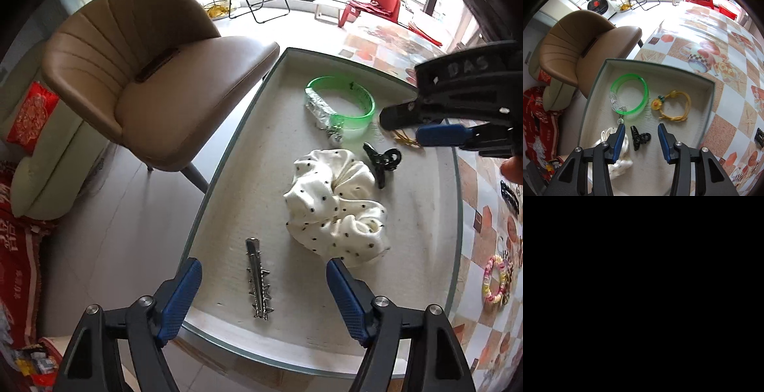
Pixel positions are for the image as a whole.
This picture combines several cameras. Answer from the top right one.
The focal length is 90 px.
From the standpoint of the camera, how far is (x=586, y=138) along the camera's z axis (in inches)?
7.17

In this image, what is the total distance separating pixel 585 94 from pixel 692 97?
46.5 centimetres

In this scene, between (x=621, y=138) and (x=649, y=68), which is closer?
(x=621, y=138)

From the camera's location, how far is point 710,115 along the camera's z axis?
125 mm

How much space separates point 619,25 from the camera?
1120 mm

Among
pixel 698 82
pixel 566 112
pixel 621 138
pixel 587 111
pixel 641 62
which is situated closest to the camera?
pixel 621 138

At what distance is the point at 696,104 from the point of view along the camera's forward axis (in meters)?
0.132

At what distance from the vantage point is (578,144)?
16.8 cm

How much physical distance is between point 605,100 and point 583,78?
37.6cm

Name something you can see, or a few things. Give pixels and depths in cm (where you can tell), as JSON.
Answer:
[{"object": "tray", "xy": [656, 168], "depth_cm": 13.5}, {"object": "patterned table", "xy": [726, 45]}, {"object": "bangle", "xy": [630, 94]}]

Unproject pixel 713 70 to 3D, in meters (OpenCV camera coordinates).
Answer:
(0.141, -0.064, 0.131)

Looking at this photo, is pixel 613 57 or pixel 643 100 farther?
pixel 613 57

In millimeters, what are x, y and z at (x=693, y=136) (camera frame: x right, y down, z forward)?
(84, 55, 126)

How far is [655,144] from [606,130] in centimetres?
9.5

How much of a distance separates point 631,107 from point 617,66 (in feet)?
0.304

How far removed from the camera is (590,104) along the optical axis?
6.93 inches

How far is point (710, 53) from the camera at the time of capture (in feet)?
0.444

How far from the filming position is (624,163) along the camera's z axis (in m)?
0.133
